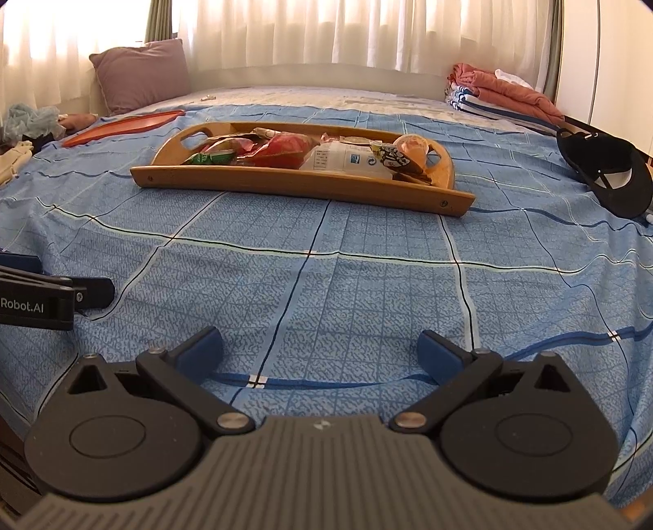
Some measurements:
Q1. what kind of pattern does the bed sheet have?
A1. checked lines over small printed squares

Q2. What is the Euclidean distance between the mauve pillow at pixel x=143, y=73 and the white packet at pixel x=339, y=158? (in cm)
A2. The distance is about 151.2 cm.

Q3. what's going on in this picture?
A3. a gripper is facing a bed with a blue sheet, where a wooden tray of packets sits near a black cap, a pillow and some folded bedding.

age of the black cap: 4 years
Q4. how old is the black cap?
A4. 4 years

Q5. What's the camera depth reading for the spot at pixel x=489, y=255? (in cm)
A5. It's 22.2 cm away.

